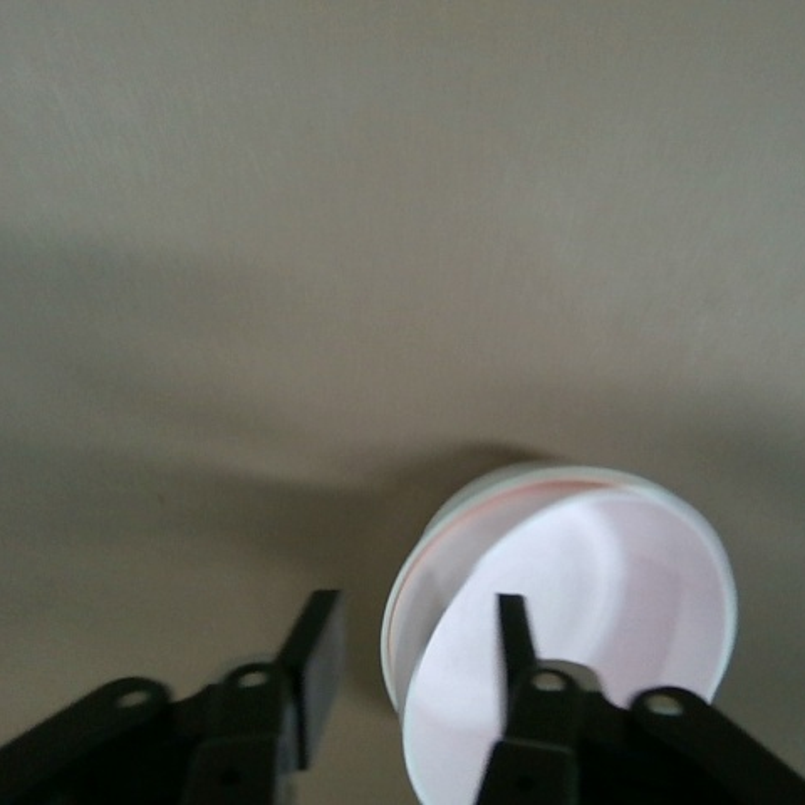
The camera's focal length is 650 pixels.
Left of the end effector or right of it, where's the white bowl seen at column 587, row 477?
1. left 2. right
2.
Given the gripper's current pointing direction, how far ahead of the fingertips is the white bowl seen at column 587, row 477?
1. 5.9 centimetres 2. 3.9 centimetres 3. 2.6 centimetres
2.
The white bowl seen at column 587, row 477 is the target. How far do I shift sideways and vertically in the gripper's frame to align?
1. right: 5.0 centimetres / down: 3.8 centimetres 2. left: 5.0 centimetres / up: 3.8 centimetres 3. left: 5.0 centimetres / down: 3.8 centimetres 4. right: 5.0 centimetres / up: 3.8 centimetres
4.
